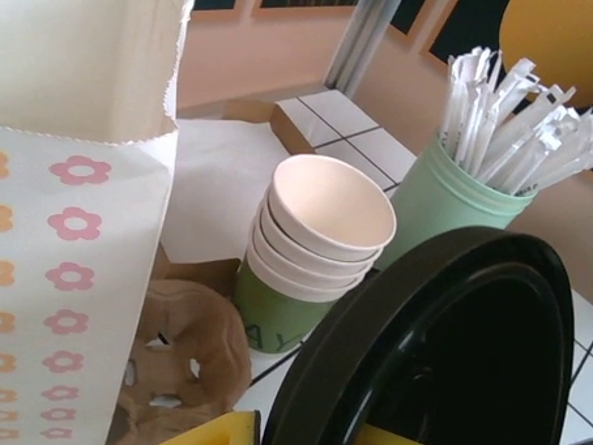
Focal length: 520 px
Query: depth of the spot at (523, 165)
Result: 416 mm.
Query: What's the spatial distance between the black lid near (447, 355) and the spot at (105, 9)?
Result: 276 mm.
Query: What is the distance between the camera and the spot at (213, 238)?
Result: 452 mm.
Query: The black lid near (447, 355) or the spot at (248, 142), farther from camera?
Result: The spot at (248, 142).
